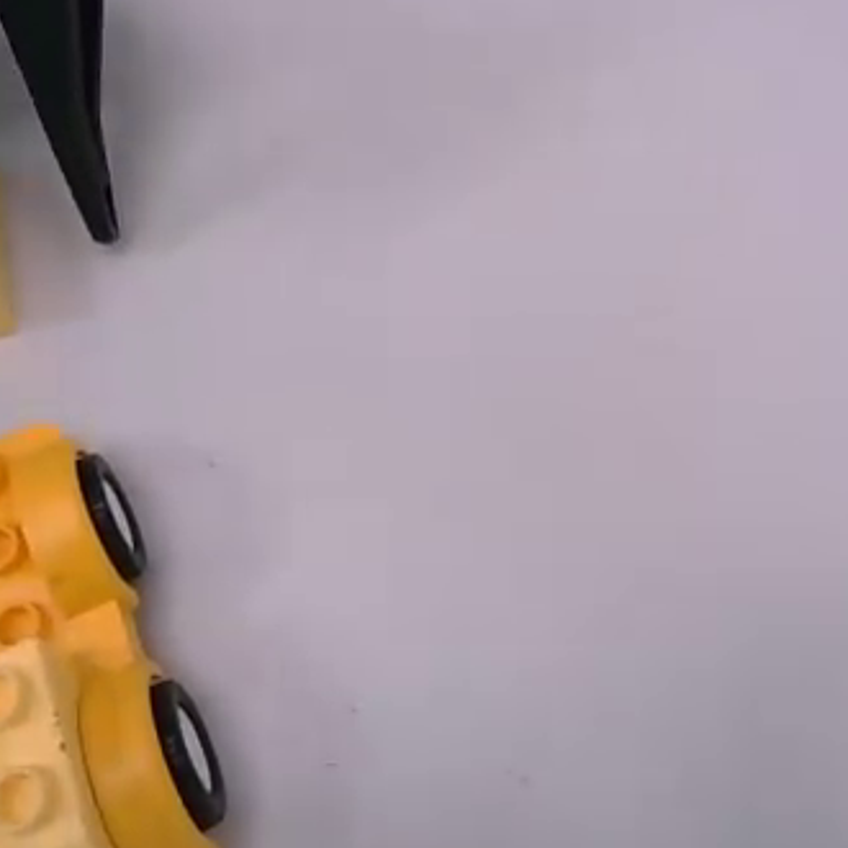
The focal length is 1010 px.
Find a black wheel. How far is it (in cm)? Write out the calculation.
Location: (186, 743)
Endpoints: (159, 679), (217, 824)
Apparent span = √((217 − 159)² + (824 − 679)²) = 156 px
Physical span ≈ 2.7 cm
Distance = focal length × physical span ÷ apparent span = 1010 × 2.7 ÷ 156 = 17.5 cm
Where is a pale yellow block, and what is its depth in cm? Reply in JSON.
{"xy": [21, 828], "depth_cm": 15.3}
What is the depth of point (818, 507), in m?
0.21
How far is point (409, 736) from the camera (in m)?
0.19
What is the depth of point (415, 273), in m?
0.24
